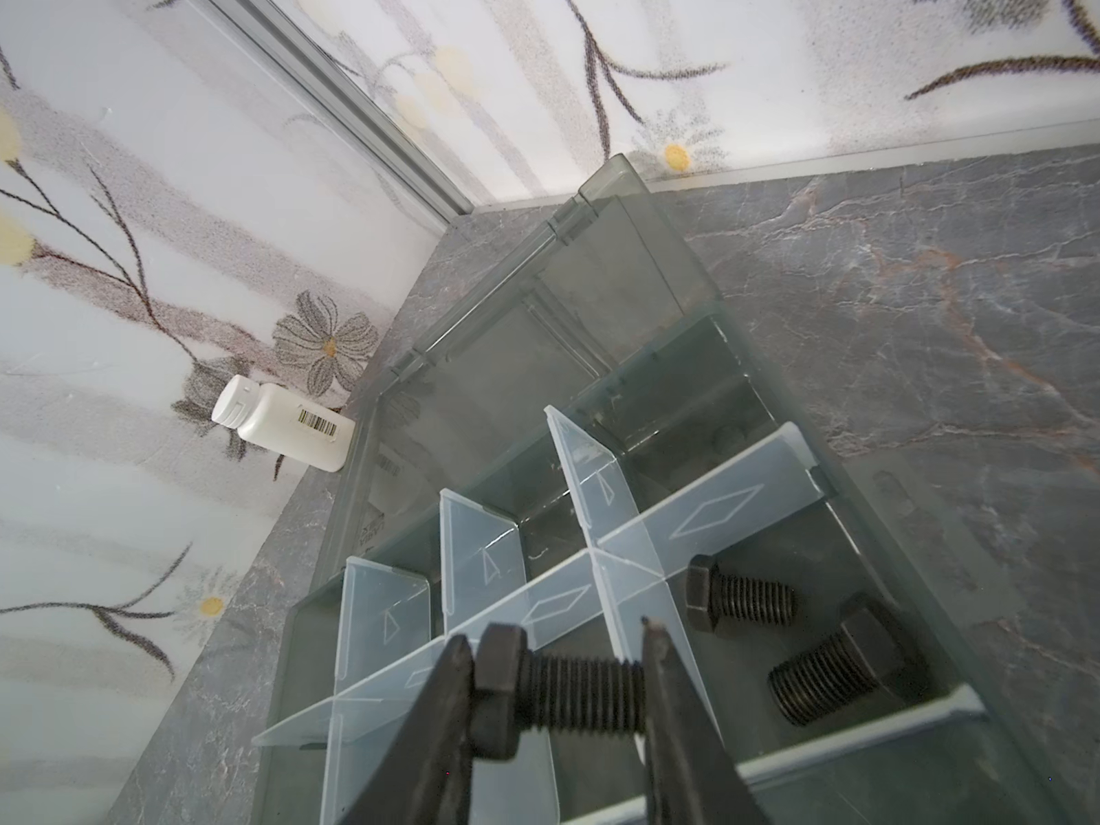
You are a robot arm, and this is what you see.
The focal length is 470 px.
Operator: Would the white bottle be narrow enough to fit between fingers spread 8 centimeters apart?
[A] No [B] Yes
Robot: [B]
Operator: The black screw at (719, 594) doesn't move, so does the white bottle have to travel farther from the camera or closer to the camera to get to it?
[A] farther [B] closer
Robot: [B]
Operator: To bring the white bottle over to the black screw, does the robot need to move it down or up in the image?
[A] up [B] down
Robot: [B]
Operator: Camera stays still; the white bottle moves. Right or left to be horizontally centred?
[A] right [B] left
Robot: [A]
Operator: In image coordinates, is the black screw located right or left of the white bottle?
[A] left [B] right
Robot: [B]
